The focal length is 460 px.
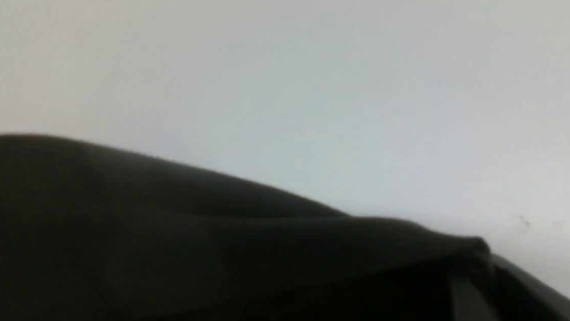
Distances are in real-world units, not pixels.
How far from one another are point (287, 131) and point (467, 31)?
2.01 inches

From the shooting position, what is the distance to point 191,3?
0.121 m

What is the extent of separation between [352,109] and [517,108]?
0.040m

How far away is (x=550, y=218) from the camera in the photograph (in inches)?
4.26

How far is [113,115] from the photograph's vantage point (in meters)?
0.120

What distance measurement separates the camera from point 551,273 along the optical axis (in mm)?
107

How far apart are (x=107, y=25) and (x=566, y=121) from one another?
0.385 ft

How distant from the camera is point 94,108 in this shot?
0.120 meters

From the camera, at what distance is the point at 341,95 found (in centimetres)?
11.6

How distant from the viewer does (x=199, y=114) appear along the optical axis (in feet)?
0.387

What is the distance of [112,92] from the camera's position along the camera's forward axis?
0.120 metres

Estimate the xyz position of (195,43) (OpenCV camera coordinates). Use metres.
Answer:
(-0.023, -0.030, 0.120)

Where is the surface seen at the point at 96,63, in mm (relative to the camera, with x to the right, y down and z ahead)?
(-49, -25, 121)

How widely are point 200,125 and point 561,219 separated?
0.090 meters

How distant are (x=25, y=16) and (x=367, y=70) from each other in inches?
3.57

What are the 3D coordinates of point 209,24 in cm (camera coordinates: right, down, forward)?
(-2.0, -3.5, 12.0)

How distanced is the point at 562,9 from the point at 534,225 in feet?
0.177

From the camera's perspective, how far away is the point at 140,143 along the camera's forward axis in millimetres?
118
